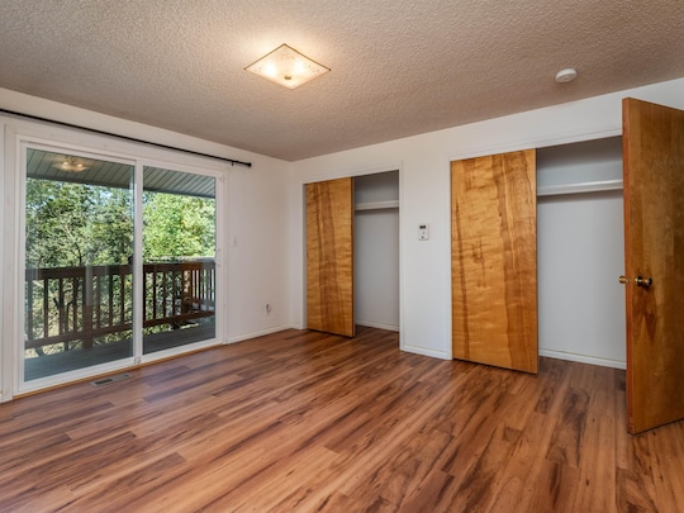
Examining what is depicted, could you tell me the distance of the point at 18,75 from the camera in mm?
2481

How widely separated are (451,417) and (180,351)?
9.53ft

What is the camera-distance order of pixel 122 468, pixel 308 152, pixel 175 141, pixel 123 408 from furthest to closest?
1. pixel 308 152
2. pixel 175 141
3. pixel 123 408
4. pixel 122 468

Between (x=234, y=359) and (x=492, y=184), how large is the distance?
3.15 m

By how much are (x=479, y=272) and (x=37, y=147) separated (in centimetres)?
403

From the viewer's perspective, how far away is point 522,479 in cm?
171

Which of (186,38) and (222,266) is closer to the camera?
(186,38)

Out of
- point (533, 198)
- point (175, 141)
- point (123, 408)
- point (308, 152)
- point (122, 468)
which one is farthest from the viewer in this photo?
point (308, 152)

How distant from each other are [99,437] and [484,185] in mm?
3605

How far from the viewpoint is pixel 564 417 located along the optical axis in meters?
2.32

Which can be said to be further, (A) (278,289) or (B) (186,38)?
(A) (278,289)

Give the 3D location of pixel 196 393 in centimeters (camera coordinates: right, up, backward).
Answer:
(-117, -110, -280)

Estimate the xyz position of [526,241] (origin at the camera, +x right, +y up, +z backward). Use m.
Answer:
(1.69, 0.14, -3.12)

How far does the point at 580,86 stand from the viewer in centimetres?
263

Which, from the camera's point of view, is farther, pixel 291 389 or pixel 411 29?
pixel 291 389

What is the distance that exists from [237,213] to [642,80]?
4068 millimetres

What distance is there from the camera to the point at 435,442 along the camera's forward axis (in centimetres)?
204

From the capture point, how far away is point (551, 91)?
272 cm

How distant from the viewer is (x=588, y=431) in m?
2.14

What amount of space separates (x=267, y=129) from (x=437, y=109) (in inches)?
68.0

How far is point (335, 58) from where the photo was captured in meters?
2.26

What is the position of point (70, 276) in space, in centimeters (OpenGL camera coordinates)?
(-240, -18, -309)

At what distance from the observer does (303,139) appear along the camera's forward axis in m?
3.98
